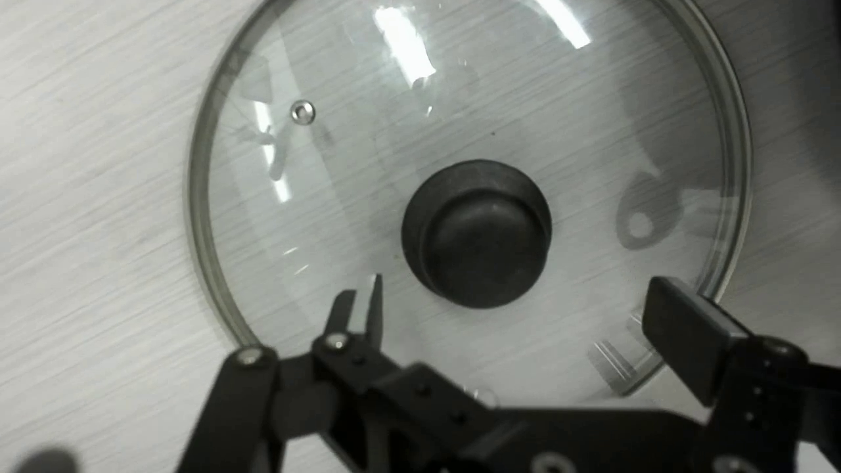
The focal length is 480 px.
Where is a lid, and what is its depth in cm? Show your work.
Pixel: (483, 150)
Edges: (188, 202), (748, 202)
Size in pixels = 748 - 188 = 560 px
Actual size: about 26.4 cm
Distance = focal length * actual size / size in pixels = 480 * 26.4 / 560 = 22.6 cm
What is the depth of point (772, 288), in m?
0.238
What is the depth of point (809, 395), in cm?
11.1
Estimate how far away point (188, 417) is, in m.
0.272
